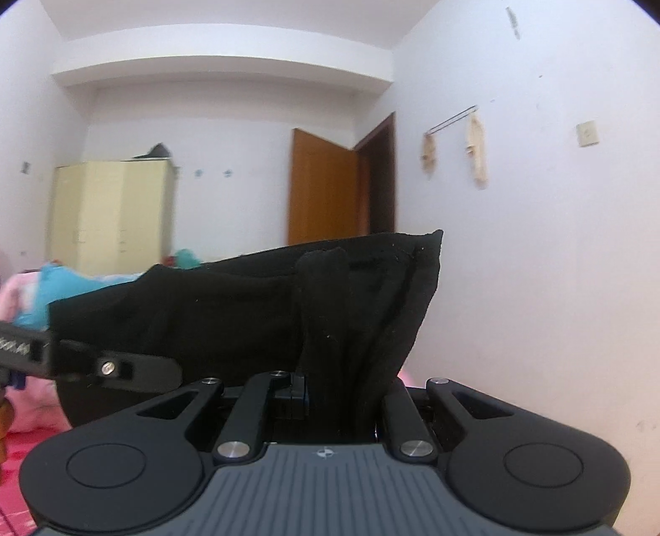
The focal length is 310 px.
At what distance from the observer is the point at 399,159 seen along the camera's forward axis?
6.729 feet

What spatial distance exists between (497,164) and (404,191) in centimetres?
83.4

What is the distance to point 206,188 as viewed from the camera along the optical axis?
8.036 feet

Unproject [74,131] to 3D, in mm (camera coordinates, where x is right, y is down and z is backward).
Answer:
(-2118, -1180, -1772)

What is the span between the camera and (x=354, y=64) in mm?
2027

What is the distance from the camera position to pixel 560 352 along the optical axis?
0.851 metres

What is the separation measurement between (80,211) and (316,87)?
7.568 feet

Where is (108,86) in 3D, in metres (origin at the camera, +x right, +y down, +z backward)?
(-2.019, -1.710, -1.978)

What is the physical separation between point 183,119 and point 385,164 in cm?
178.9

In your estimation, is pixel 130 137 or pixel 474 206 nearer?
pixel 474 206

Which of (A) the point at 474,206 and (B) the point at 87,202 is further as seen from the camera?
(B) the point at 87,202

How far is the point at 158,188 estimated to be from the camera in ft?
6.533

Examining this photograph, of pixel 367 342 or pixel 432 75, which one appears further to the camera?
pixel 432 75

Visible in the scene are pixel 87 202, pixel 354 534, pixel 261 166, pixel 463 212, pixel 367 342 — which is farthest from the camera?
pixel 261 166

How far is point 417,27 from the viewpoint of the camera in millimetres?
1694

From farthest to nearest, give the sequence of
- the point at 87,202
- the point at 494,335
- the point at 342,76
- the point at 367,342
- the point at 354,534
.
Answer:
the point at 342,76
the point at 87,202
the point at 494,335
the point at 367,342
the point at 354,534

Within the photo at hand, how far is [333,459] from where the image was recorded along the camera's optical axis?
0.053m

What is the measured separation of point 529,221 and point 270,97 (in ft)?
7.958

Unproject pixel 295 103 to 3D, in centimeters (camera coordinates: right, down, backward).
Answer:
(-31.2, -153.3, -261.2)

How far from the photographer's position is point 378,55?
6.751ft

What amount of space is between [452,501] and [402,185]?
2118 mm

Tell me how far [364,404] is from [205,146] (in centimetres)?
279.4

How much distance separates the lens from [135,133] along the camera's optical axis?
2.200 metres
